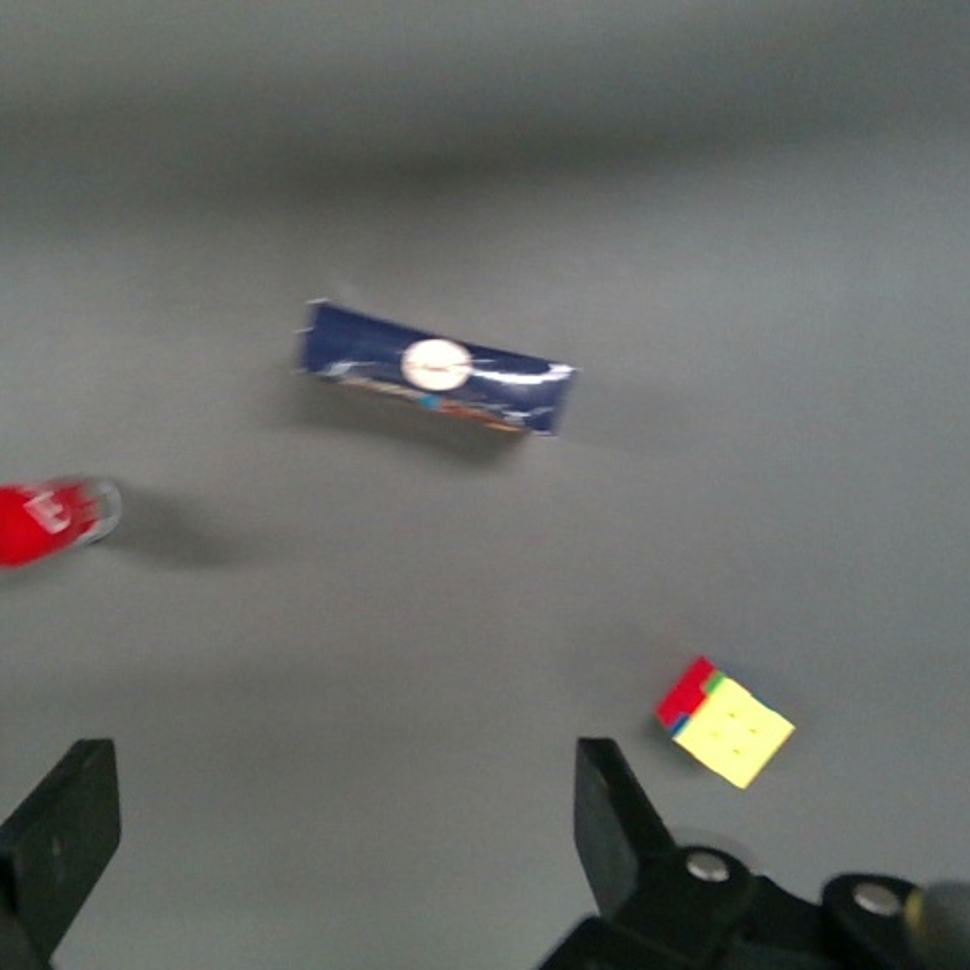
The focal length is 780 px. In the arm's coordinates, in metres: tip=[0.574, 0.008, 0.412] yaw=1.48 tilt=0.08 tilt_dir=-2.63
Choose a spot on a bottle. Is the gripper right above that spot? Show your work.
Bottle: at (17, 524)
Spot straight below the gripper: (405, 522)
Error right in the image ≈ -0.228 m
Error up in the image ≈ 0.016 m
Image right, in the arm's axes = (cos(yaw), sin(yaw)) = (cos(1.48), sin(1.48)) = (0.091, 0.996)
Image up, in the arm's axes = (-sin(yaw), cos(yaw)) = (-0.996, 0.091)
Move = error right × image right + error up × image up = -0.228 × (0.091, 0.996) + 0.016 × (-0.996, 0.091) = (-0.037, -0.226) m
New position = tip + move = (0.574, 0.008) + (-0.037, -0.226) = (0.537, -0.218) m
Length of the move = √((-0.037)² + (-0.226)²) = 0.229 m
Lined up (within 0.02 m)? 0.229 ≥ 0.02, so no
